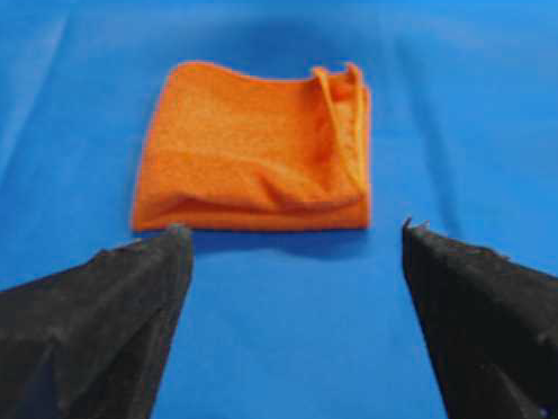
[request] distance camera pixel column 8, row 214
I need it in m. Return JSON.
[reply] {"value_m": 0.445}
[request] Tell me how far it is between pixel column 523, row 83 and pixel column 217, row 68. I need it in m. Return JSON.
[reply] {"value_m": 0.232}
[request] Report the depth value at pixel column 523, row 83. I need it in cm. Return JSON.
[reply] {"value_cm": 54.4}
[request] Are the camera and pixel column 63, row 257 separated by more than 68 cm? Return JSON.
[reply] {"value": false}
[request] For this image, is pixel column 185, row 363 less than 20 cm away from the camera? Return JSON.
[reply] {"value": false}
